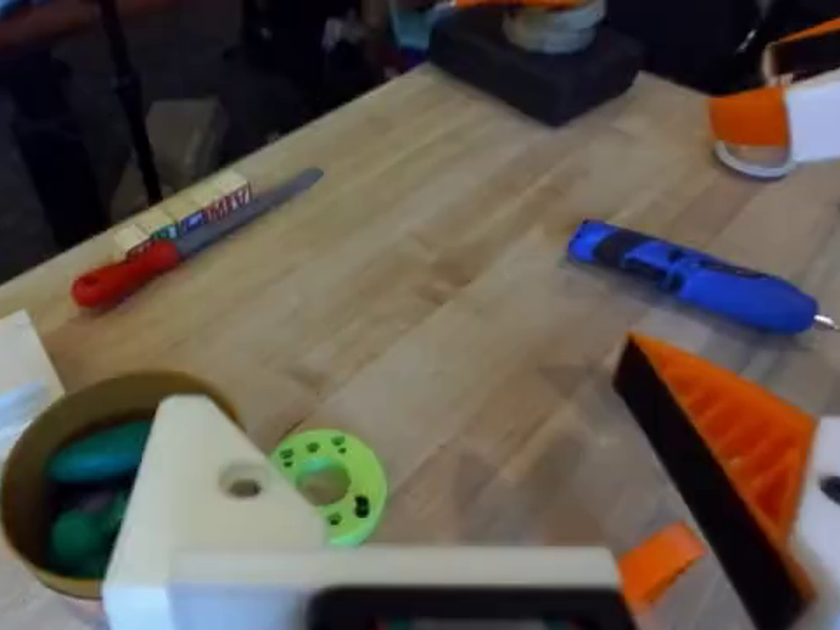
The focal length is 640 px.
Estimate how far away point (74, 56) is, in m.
2.864
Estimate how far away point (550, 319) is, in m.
0.572
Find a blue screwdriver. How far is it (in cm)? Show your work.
Position in the image: (744, 294)
Edges: (698, 307), (715, 257)
Span in pixels = sqrt((715 - 698)^2 + (307 - 257)^2) = 53 px
Actual span ≈ 4.5 cm
Distance = focal length * actual span / span in pixels = 640 * 4.5 / 53 = 54.3 cm
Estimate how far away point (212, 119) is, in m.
2.446
